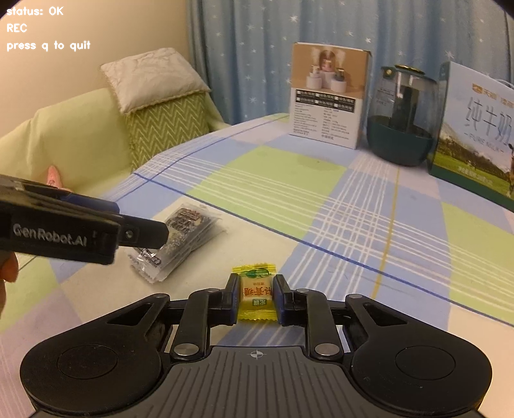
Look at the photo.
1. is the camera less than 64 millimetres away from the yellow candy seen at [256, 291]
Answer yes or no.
No.
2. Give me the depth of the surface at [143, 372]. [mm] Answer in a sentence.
From where the picture was taken, the surface at [143, 372] is about 45 millimetres away.
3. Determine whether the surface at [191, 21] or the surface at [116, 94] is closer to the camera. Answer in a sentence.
Looking at the surface at [191, 21] and the surface at [116, 94], the camera sits closer to the surface at [116, 94].
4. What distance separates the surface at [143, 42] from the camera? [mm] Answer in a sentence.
The distance between the lens and the surface at [143, 42] is 979 millimetres.
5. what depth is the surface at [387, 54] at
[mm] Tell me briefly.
The depth of the surface at [387, 54] is 493 millimetres.
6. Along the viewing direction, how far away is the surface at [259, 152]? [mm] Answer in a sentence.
The surface at [259, 152] appears at a camera distance of 371 millimetres.
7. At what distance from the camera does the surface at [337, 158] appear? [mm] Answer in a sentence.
Looking through the camera, the surface at [337, 158] is about 357 millimetres away.
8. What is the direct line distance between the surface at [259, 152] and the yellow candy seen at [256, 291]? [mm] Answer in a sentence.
A string stretched from the surface at [259, 152] to the yellow candy seen at [256, 291] would measure 277 millimetres.
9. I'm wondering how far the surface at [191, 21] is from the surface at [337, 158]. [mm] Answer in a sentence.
The surface at [337, 158] and the surface at [191, 21] are 1376 millimetres apart.
